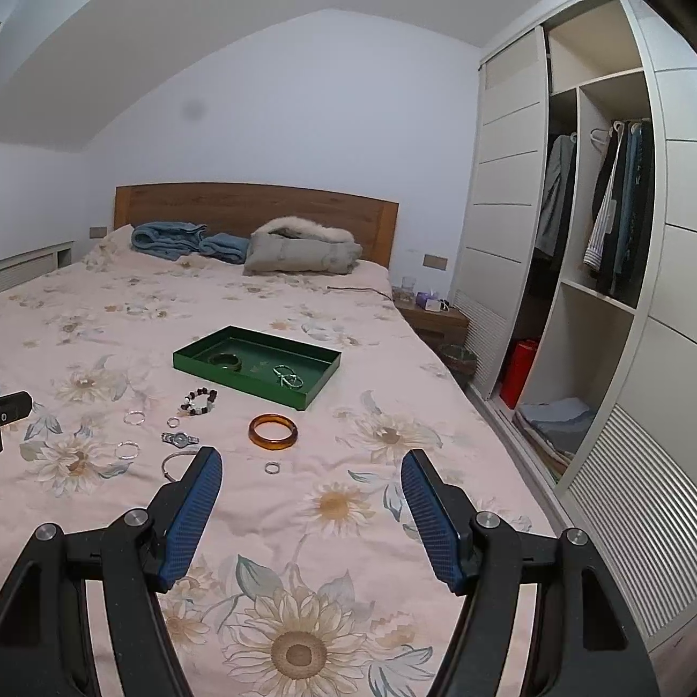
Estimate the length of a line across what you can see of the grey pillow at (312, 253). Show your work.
Physical span ~ 55.8 cm
Opposite edges: (247, 253), (361, 253)
Span in pixels = 361 - 247 = 114 px
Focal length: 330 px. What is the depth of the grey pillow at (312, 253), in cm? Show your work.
Depth = focal length * physical span / span in pixels = 330 * 55.8 / 114 = 161.5 cm
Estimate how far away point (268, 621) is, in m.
0.239
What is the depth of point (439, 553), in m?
0.073
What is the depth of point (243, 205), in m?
1.825
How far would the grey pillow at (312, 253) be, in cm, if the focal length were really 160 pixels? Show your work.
Depth = focal length * physical span / span in pixels = 160 * 55.8 / 114 = 78.3 cm
